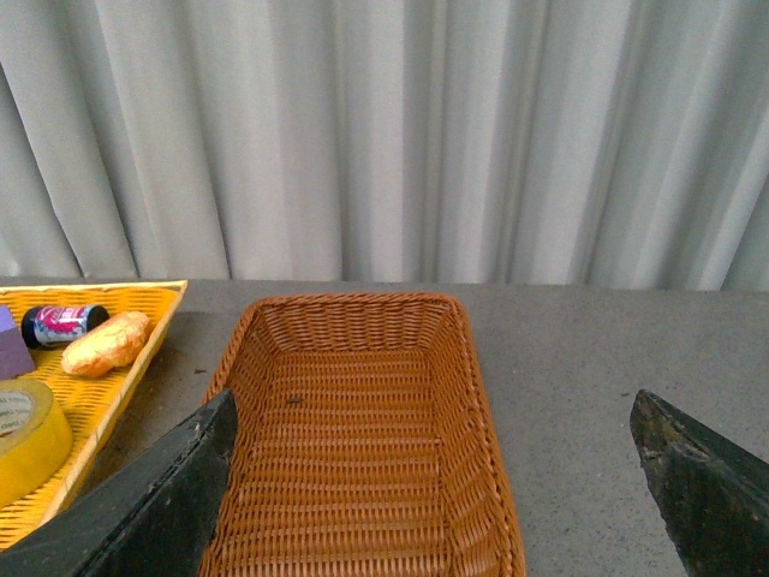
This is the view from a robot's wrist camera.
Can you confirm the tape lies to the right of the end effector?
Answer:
nope
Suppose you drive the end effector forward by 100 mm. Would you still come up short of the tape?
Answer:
yep
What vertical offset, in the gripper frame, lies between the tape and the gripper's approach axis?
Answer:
down by 225 mm
